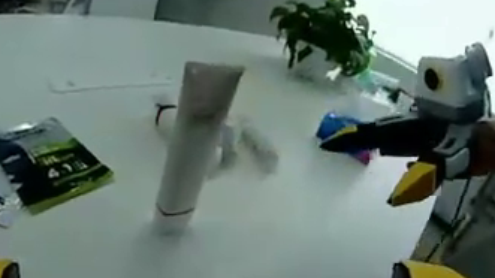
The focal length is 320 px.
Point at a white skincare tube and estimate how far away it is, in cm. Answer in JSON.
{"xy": [210, 85], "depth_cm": 24.8}
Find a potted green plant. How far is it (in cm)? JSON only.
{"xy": [326, 38], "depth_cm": 99.4}
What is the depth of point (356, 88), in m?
1.076
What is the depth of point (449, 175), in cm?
20.5
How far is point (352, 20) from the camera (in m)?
1.008
